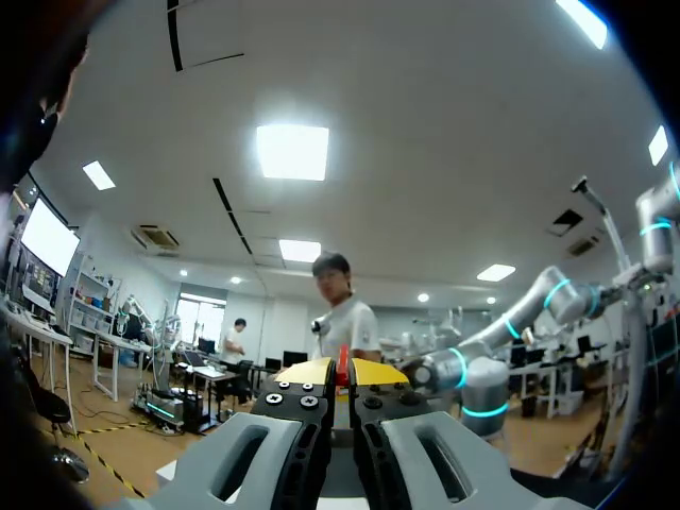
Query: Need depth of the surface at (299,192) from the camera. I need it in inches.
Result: 88.1 in
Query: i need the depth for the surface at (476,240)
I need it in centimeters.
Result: 286.4 cm
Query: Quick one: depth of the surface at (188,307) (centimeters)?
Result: 467.6 cm
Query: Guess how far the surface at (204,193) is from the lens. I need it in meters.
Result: 2.153 m
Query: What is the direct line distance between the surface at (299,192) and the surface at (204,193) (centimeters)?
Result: 115.2 cm
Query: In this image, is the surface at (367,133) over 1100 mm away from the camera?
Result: yes
